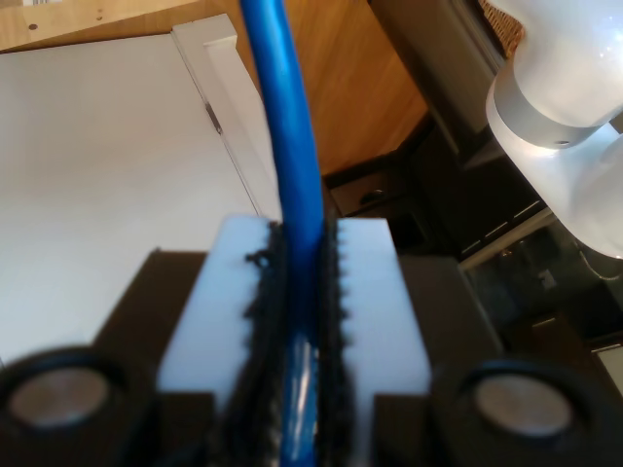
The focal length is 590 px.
Given the spot at <194, 120> and the spot at <49, 172>, return the one closer to the camera.
a. the spot at <194, 120>
b. the spot at <49, 172>
b.
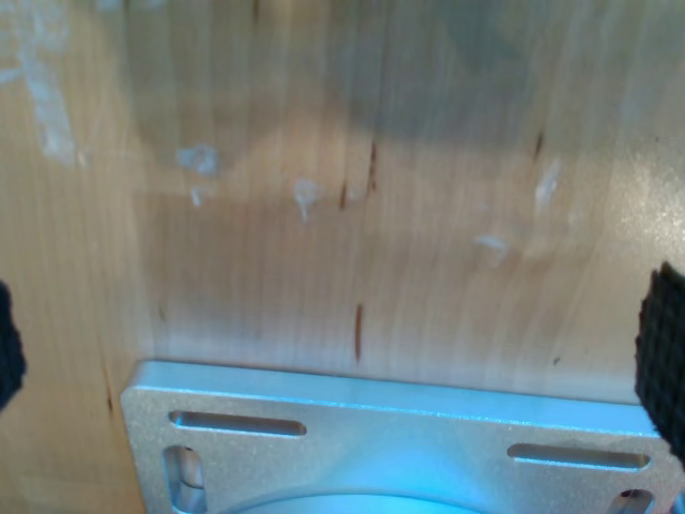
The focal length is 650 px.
Given the spot at <259, 69> and the spot at <422, 454>, return the one closer to the camera.
a. the spot at <259, 69>
b. the spot at <422, 454>
a.
